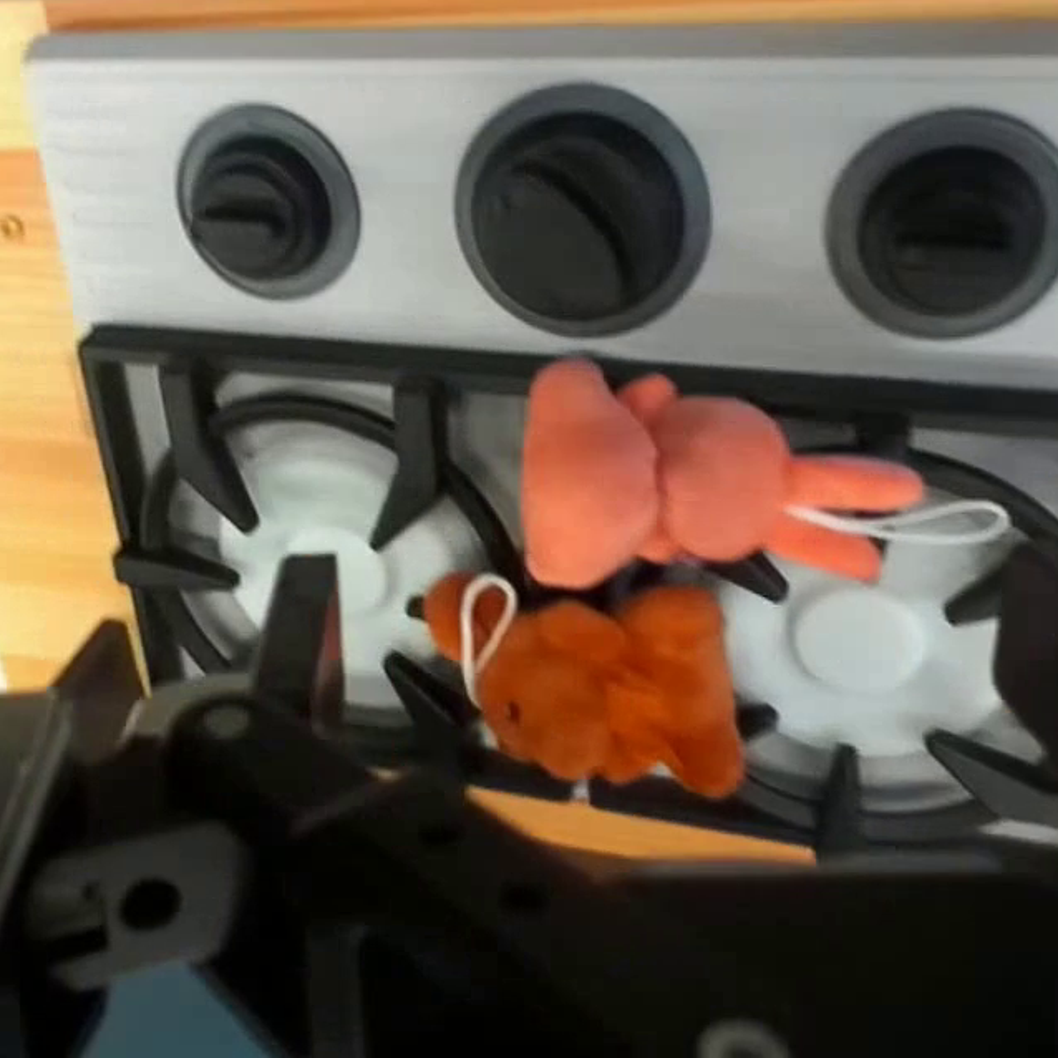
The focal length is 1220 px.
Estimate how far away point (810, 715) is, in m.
0.32
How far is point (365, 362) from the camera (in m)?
0.30
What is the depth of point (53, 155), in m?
0.31
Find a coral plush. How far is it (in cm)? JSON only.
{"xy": [712, 478], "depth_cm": 25.7}
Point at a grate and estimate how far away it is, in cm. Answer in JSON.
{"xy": [415, 470], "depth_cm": 30.5}
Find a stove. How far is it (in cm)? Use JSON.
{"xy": [770, 213], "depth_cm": 26.6}
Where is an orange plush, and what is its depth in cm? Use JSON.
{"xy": [604, 694], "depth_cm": 28.3}
